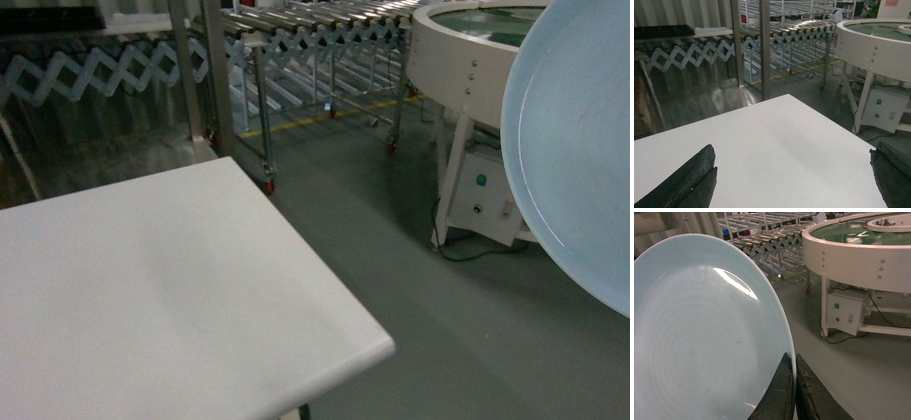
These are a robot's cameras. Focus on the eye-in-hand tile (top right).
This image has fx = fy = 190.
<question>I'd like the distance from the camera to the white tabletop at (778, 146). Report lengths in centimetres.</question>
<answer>48.7 cm</answer>
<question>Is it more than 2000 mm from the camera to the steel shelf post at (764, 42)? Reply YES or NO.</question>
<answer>NO</answer>
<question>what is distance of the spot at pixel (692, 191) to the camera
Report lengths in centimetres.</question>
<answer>7.9 cm</answer>
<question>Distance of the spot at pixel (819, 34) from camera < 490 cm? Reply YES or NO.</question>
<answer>YES</answer>
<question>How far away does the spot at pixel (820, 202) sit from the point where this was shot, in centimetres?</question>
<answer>34.7 cm</answer>
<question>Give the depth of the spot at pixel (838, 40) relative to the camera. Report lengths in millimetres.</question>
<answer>1729 mm</answer>
